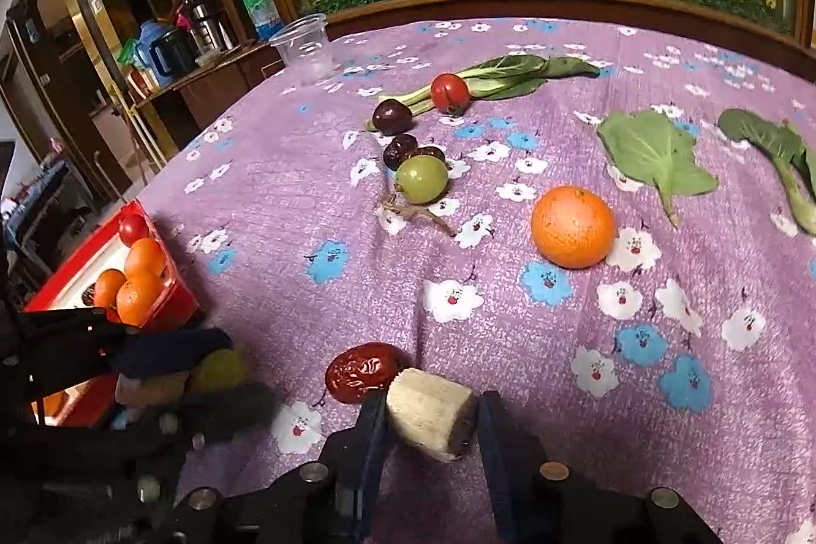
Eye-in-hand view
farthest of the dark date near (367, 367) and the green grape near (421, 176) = the green grape
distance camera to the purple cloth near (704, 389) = 0.110m
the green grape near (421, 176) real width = 0.027m
